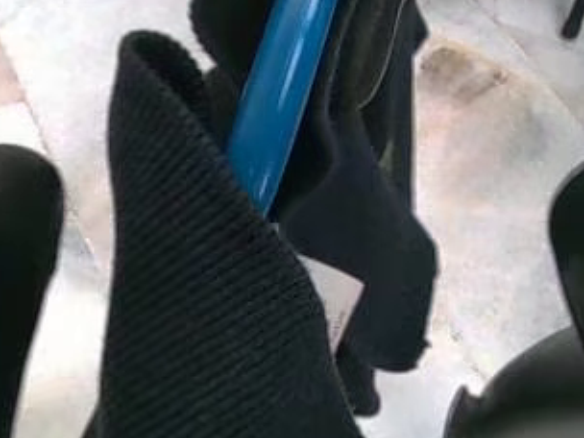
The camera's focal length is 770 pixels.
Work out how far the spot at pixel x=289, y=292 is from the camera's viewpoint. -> I'd estimate 0.085 m.
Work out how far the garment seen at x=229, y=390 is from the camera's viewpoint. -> I'd estimate 0.083 m.
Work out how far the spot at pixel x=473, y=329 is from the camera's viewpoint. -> I'd estimate 0.885 m.
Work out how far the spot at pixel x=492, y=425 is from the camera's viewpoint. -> I'd estimate 0.430 m.
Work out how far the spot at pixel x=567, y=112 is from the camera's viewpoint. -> I'd estimate 1.045 m.
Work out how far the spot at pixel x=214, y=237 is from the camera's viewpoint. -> I'd estimate 0.083 m.
